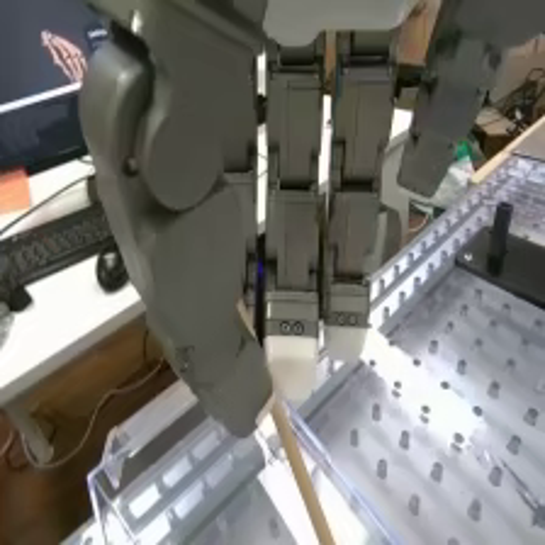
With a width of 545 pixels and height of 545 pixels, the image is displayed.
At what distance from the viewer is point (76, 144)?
74.3cm

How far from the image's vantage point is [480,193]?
1.467 feet

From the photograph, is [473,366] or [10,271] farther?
[10,271]

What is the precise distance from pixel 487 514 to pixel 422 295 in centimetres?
16.2

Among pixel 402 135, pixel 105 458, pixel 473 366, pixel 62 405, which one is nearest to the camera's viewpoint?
pixel 105 458

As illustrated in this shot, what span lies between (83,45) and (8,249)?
1.175 feet

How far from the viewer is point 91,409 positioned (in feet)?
4.485

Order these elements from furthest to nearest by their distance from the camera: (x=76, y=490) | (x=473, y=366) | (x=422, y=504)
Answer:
(x=76, y=490)
(x=473, y=366)
(x=422, y=504)

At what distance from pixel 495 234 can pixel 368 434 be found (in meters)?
0.218

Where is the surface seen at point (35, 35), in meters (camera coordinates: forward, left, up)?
(0.671, 0.487, 0.360)

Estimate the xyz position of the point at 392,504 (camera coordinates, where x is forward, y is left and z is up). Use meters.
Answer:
(0.210, -0.074, -0.112)

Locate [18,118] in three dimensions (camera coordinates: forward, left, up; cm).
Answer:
(68.5, 53.4, 23.9)

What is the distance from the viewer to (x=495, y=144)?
173.3cm

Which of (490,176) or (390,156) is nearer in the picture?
(490,176)

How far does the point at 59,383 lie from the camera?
1493 millimetres

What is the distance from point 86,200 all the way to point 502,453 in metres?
0.857

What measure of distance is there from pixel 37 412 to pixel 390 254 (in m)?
1.494

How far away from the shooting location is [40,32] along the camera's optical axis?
26.51 inches

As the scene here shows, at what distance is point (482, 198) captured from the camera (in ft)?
1.442

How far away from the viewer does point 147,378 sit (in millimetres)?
1431

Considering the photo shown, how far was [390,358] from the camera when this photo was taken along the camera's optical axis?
28.4 centimetres

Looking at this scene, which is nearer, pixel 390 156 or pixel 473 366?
pixel 473 366

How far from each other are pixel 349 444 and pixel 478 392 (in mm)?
103
